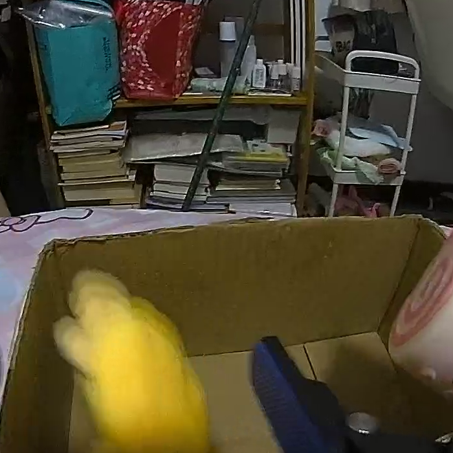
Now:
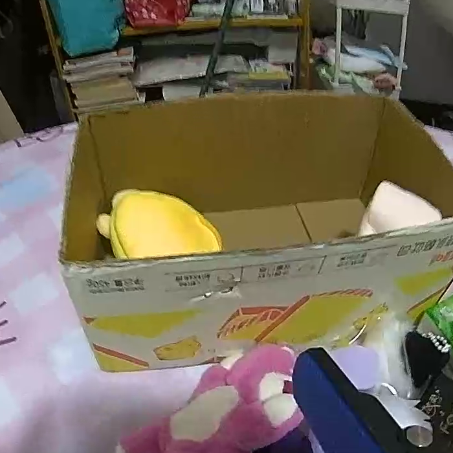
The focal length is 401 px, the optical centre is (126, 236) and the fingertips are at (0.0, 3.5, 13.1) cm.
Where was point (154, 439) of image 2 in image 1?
out of view
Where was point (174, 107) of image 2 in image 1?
[165, 233]
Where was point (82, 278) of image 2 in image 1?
out of view
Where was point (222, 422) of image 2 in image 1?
out of view
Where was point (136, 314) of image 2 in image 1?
out of view
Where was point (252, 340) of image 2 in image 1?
out of view
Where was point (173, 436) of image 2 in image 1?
out of view
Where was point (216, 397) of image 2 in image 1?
out of view
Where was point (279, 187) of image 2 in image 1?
[285, 323]
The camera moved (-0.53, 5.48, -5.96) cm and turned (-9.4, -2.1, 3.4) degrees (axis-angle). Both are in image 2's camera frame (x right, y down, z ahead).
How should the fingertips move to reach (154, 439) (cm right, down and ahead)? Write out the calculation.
Same point in image 1: out of view, so can't triangulate
Depth by eye ≈ 19.8 cm
Right of the camera ≈ 1.5 cm
Down from the camera ≈ 11.0 cm
Offset = (right, down, depth) - fingertips = (1.5, 11.0, 19.8) - (0.0, 3.5, 13.1) = (1.5, 7.5, 6.7) cm
If I closed now, would that point be between the fingertips? no
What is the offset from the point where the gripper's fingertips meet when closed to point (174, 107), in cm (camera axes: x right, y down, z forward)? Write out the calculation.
Same point in image 1: (165, 233)
Lens distortion: too large to triangulate
Depth by eye ≈ 27.0 cm
Right of the camera ≈ 3.4 cm
Down from the camera ≈ -9.1 cm
Offset = (right, down, depth) - fingertips = (3.4, -9.1, 27.0) - (0.0, 3.5, 13.1) = (3.4, -12.6, 13.9) cm
If I closed now, would that point be between the fingertips? no
